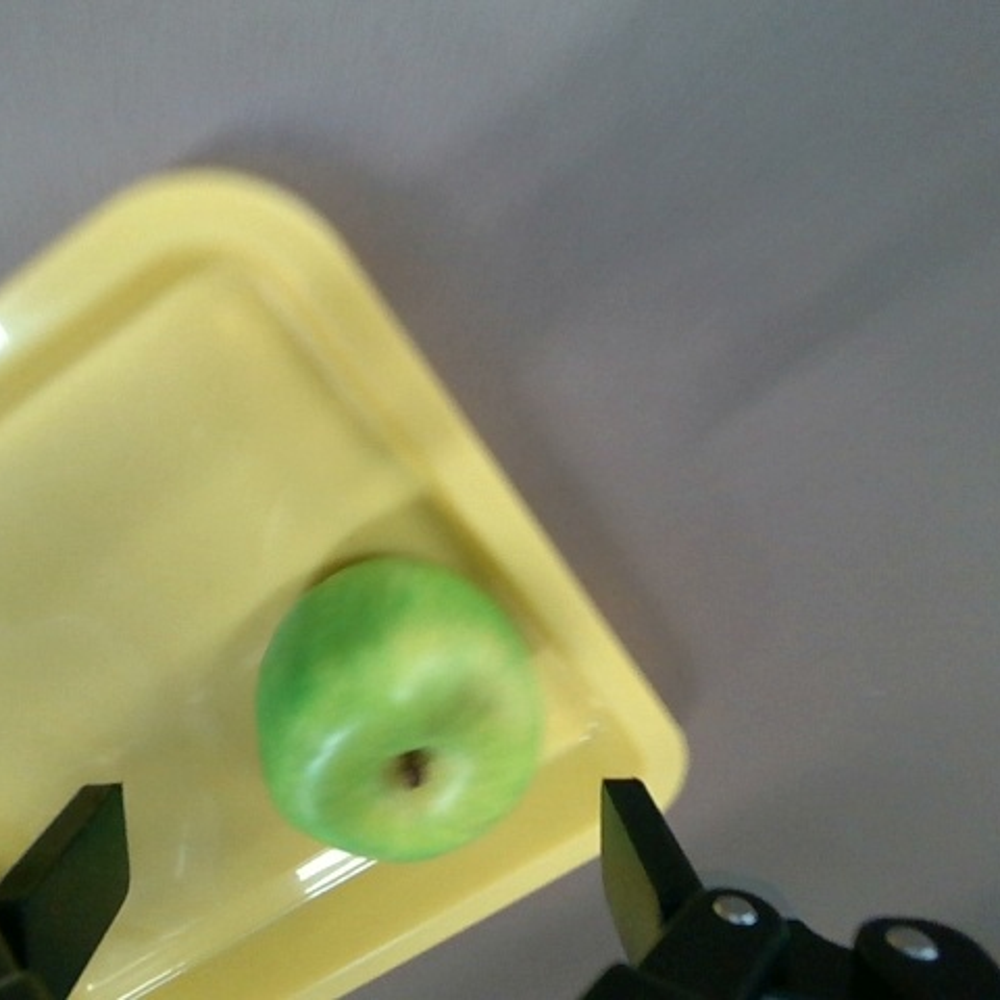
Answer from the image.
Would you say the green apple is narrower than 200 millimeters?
Yes.
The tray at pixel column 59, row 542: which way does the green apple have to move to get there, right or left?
left
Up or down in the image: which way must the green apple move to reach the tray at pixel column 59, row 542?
up
